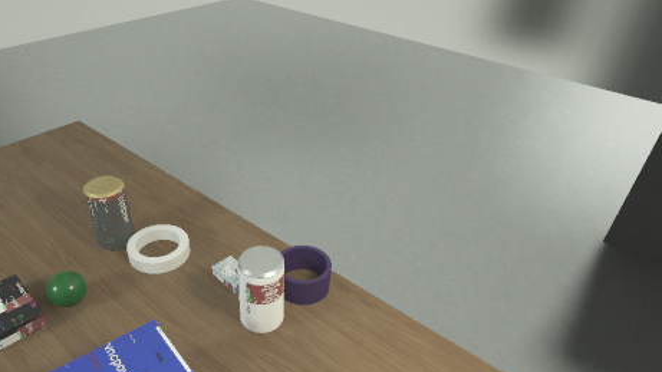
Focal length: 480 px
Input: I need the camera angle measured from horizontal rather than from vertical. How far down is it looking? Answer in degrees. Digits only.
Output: 33
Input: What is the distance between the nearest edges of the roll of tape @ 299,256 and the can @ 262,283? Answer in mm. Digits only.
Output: 19
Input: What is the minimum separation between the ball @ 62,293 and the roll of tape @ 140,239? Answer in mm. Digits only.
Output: 83
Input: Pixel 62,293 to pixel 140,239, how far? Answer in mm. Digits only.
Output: 174
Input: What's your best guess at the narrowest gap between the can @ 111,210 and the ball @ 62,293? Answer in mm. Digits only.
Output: 93
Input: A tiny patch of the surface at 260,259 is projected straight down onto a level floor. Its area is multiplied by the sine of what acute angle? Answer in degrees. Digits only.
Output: 90
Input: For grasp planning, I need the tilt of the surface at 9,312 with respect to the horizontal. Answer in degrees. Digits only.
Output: 0
